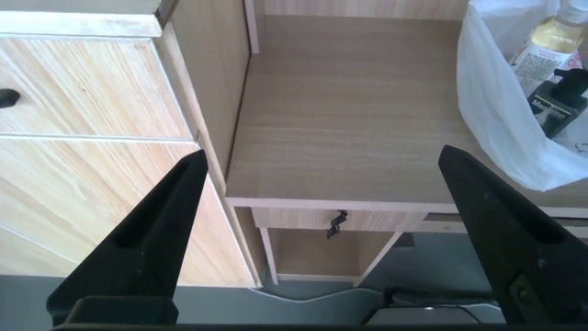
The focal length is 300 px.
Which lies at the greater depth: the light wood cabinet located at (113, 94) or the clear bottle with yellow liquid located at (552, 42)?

the clear bottle with yellow liquid

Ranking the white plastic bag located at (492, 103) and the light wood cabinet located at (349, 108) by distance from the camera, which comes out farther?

the light wood cabinet

